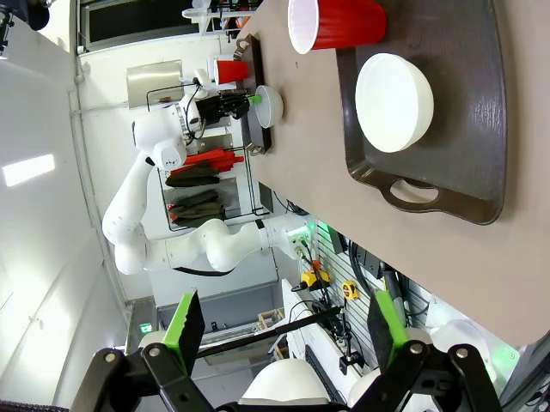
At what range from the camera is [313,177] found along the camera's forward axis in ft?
2.29

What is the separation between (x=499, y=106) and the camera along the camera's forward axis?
0.23 m

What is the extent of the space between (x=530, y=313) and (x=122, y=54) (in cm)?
443.5

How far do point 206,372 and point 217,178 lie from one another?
2918 millimetres

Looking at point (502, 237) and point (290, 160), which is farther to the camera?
point (290, 160)

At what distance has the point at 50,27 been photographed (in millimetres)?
2529

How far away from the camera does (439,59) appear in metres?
0.28

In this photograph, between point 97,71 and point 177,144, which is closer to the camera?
point 177,144

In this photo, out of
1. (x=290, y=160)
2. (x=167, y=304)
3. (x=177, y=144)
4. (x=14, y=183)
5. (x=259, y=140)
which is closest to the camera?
(x=177, y=144)

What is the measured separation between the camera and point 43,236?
2.27 metres

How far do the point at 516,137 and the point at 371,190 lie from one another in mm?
276

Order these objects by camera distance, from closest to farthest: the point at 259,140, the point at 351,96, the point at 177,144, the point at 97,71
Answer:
the point at 351,96 < the point at 177,144 < the point at 259,140 < the point at 97,71

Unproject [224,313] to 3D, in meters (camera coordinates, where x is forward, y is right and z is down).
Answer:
(5.101, -0.936, 1.729)

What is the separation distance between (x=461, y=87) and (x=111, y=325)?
4457 mm

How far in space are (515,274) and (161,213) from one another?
4.52 metres

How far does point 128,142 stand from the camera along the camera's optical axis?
3726 millimetres

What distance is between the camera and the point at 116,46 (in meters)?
3.28

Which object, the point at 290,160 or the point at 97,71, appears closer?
the point at 290,160

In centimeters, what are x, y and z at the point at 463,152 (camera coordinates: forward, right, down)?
(29.0, 19.7, -6.5)

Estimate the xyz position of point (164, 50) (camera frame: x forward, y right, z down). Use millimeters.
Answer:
(3524, -1508, -2138)

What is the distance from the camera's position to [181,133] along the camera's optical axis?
29.44 inches

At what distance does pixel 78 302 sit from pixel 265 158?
2972mm

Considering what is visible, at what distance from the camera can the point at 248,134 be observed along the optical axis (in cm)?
116.9
